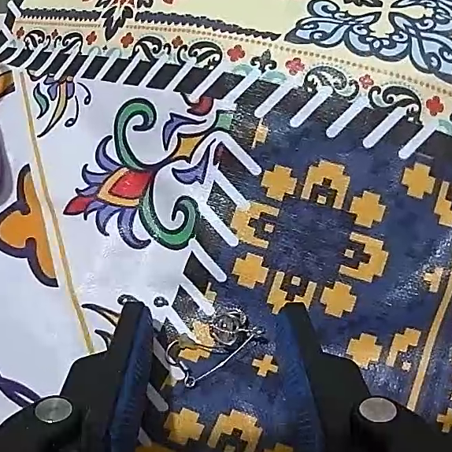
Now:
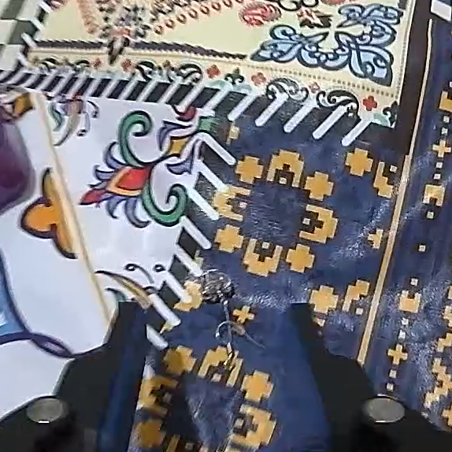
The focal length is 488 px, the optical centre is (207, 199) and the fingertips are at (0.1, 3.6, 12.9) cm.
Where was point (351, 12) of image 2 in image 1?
out of view
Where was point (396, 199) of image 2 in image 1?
out of view
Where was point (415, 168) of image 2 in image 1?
out of view
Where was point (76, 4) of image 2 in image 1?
out of view
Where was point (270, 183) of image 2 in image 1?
[305, 201]
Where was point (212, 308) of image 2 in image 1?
[225, 358]
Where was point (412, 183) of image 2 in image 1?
out of view
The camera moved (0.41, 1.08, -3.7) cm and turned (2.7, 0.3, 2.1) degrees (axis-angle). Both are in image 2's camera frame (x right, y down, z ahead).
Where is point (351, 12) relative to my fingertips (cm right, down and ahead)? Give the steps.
In image 1: out of view, so can't triangulate
Estimated depth ≈ 18.3 cm
Right of the camera ≈ 5.9 cm
Down from the camera ≈ -7.7 cm
From the fingertips = (right, down, depth) - fingertips = (5.9, -7.7, 18.3) - (0.1, 3.6, 12.9) = (5.8, -11.3, 5.4) cm
Between the fingers? no
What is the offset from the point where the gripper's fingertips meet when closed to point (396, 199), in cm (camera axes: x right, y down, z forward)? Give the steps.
In image 1: out of view, so can't triangulate
Estimated depth ≈ 15.3 cm
Right of the camera ≈ 6.3 cm
Down from the camera ≈ 0.0 cm
From the fingertips = (right, down, depth) - fingertips = (6.3, 0.0, 15.3) - (0.1, 3.6, 12.9) = (6.2, -3.6, 2.4) cm
Between the fingers? no
